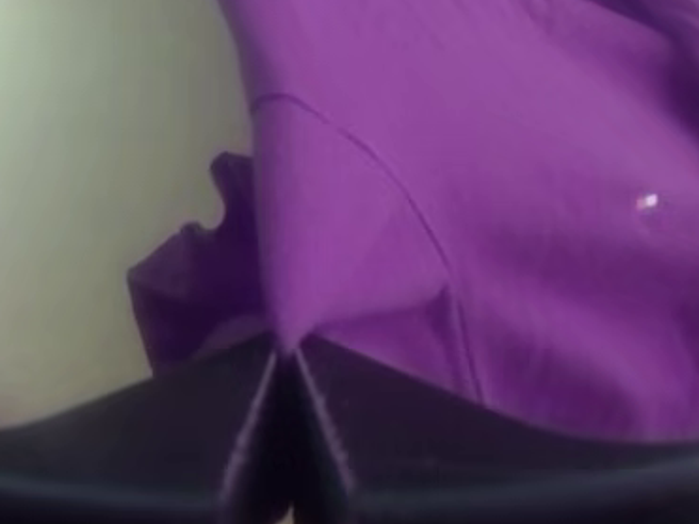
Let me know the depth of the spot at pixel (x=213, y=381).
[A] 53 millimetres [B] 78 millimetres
B
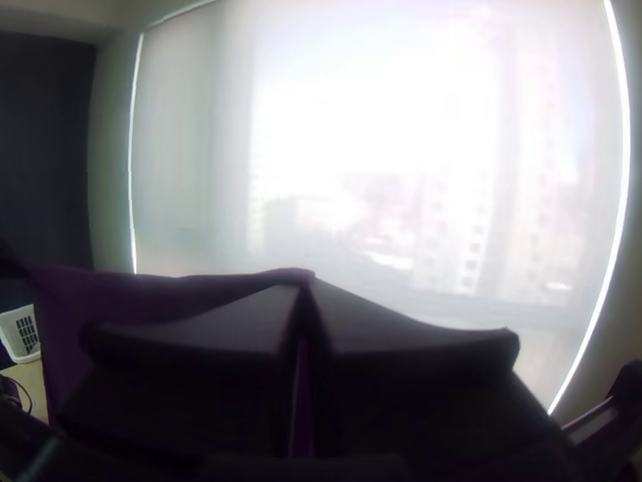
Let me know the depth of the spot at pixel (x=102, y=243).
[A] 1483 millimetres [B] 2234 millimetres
A
